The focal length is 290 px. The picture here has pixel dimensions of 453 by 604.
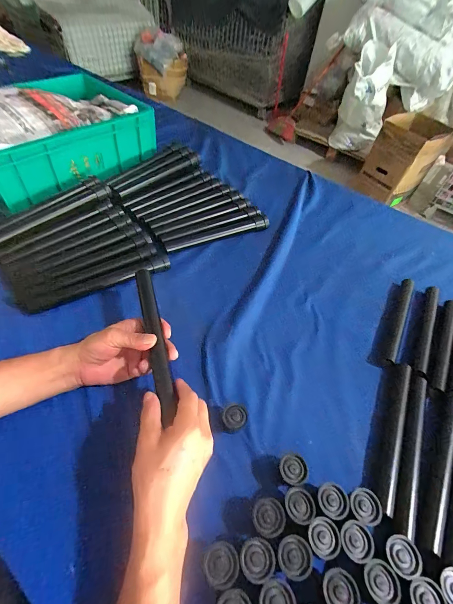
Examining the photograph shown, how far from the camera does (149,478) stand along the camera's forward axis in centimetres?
27.7

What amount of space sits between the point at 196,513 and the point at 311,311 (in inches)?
14.12

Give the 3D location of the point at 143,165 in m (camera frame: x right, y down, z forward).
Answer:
(-0.199, -0.330, 0.697)

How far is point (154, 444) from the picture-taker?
0.297 metres

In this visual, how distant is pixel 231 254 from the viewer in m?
0.611

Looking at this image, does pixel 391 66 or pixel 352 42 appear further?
pixel 352 42

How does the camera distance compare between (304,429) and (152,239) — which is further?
(152,239)

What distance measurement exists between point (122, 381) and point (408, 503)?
0.393m

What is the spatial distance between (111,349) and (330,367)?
333mm

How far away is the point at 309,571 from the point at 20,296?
56.7 cm

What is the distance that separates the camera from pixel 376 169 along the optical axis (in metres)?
1.762

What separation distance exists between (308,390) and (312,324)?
124mm

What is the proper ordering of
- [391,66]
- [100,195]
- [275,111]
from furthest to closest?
[275,111] → [391,66] → [100,195]

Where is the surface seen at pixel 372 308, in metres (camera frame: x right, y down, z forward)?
(0.281, 0.012, 0.556)

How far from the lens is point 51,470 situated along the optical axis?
0.370m

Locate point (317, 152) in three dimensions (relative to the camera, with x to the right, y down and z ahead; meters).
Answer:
(0.753, -1.239, 2.397)

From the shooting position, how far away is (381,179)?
1789 mm

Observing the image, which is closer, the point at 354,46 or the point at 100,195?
the point at 100,195

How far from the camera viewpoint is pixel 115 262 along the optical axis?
1.779ft

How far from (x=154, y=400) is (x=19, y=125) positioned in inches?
23.20

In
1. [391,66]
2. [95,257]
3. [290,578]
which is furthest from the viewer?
[391,66]

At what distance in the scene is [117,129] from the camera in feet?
2.046

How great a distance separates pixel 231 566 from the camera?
0.953 feet
